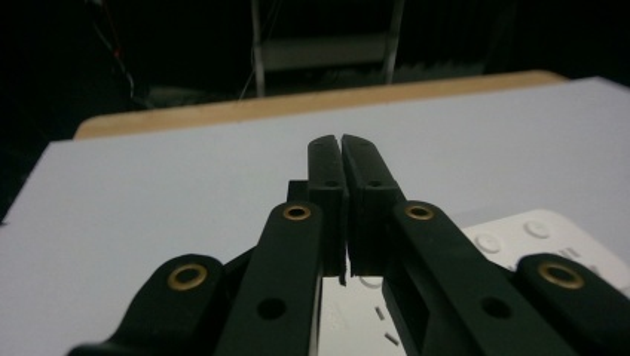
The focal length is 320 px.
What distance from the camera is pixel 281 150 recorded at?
1.166 feet

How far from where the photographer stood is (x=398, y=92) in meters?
0.535

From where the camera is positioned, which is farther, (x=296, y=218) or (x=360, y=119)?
(x=360, y=119)

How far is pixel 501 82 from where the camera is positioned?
1.915 ft

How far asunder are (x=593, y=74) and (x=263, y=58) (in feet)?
4.732

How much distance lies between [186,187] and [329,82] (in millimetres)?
1833

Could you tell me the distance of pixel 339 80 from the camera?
2026mm

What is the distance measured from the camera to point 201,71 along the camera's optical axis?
72.23 inches

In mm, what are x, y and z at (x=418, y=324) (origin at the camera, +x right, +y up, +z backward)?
(22, -31, -68)

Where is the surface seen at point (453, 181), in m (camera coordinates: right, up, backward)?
(0.137, -0.003, -0.317)

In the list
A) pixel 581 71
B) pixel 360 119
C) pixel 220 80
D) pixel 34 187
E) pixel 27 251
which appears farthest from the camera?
pixel 220 80

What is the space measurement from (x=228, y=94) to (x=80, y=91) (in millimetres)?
792

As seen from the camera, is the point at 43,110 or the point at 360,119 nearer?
the point at 360,119

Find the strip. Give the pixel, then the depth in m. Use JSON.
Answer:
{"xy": [535, 238], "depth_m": 0.218}

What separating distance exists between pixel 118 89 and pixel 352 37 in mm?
1246

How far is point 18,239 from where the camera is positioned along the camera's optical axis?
246mm

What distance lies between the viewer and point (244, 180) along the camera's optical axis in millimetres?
312

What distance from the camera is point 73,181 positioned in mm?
303
